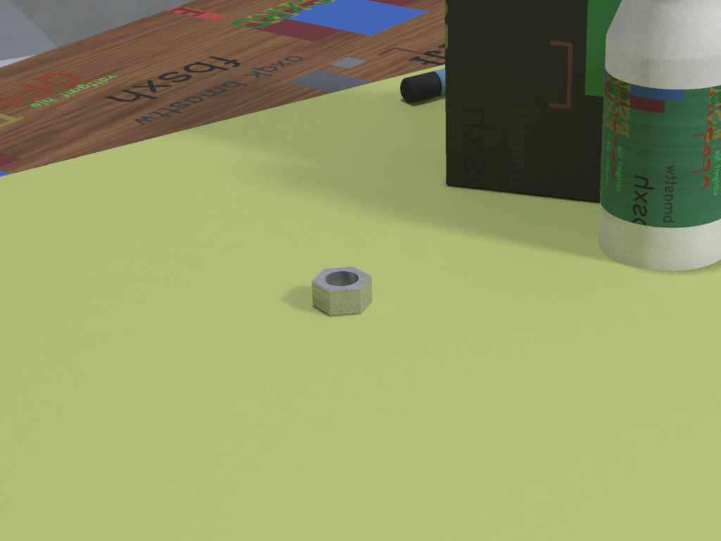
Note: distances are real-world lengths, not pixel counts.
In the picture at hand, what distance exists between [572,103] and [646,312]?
9.5cm

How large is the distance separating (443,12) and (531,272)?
0.298 meters

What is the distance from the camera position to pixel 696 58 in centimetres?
47.0

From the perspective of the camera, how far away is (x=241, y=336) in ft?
1.540

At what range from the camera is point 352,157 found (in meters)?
0.598

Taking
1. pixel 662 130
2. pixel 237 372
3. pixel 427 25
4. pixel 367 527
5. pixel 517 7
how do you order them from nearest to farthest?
pixel 367 527 < pixel 237 372 < pixel 662 130 < pixel 517 7 < pixel 427 25

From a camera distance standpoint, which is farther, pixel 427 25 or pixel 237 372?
pixel 427 25

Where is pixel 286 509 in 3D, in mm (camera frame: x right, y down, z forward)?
(-18, 59, 386)

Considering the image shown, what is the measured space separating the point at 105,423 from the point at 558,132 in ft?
0.663

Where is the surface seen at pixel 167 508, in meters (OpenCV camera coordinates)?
(-0.048, 0.059, 0.388)

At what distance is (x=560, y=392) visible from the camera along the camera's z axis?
0.434 metres

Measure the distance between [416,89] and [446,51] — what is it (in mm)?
98

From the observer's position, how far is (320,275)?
0.486 metres

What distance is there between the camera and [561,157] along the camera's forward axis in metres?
0.548

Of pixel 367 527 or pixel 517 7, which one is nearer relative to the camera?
pixel 367 527

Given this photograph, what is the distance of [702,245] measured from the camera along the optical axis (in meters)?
0.499

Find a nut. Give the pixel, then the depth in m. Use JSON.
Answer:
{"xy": [341, 291], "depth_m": 0.476}

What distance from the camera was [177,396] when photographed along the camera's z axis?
1.438ft
